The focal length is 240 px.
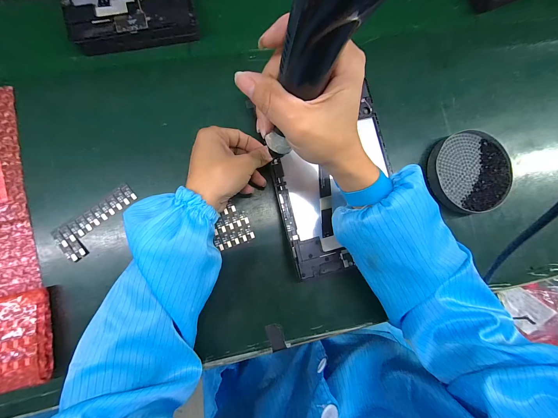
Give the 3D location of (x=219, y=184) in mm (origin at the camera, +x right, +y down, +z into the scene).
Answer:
(-58, -24, 233)

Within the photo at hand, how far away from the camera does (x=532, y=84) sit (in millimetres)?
372

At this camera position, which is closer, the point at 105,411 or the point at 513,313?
the point at 105,411

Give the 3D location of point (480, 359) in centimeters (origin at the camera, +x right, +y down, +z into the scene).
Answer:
(18.2, 13.7, 21.8)

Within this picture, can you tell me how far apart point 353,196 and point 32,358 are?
362 mm

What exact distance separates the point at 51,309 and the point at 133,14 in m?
0.363

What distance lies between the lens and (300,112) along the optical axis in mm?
164

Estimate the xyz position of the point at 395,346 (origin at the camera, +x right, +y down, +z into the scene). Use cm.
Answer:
(16.1, 19.1, 33.4)

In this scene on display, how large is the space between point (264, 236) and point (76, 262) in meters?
0.220

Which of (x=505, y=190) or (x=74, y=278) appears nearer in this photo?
(x=74, y=278)

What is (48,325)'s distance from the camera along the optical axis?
0.263 m

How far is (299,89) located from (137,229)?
177 mm

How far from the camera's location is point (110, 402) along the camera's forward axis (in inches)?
7.76

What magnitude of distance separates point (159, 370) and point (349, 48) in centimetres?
30.8

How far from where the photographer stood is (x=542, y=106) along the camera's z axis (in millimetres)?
371

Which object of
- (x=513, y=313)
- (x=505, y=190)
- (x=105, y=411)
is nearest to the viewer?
(x=105, y=411)

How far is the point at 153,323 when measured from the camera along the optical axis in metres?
0.209

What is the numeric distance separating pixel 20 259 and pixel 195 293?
226 millimetres

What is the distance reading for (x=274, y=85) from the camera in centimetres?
16.2

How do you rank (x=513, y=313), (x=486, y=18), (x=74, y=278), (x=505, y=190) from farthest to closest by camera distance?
(x=513, y=313)
(x=486, y=18)
(x=505, y=190)
(x=74, y=278)

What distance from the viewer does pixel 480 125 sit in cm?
35.3

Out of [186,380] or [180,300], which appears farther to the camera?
[186,380]

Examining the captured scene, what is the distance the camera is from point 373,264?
0.773 ft
